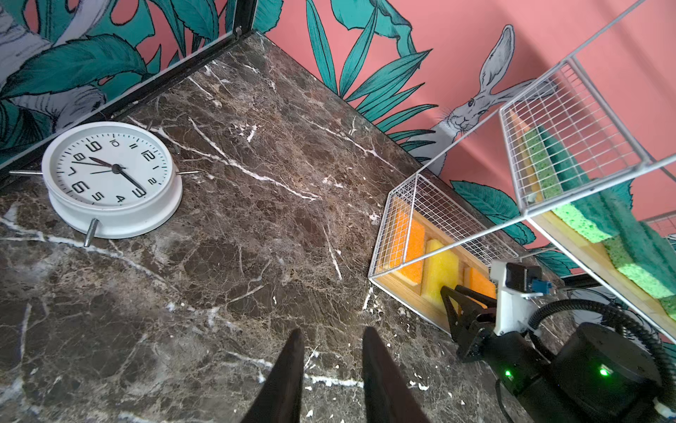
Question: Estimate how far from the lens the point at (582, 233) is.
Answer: 9.1 inches

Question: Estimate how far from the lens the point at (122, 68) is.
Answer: 13.7 inches

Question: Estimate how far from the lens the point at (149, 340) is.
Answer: 9.4 inches

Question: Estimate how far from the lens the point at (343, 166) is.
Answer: 19.1 inches

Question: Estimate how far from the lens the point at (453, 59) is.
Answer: 19.3 inches

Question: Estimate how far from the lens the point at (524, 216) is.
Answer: 8.4 inches

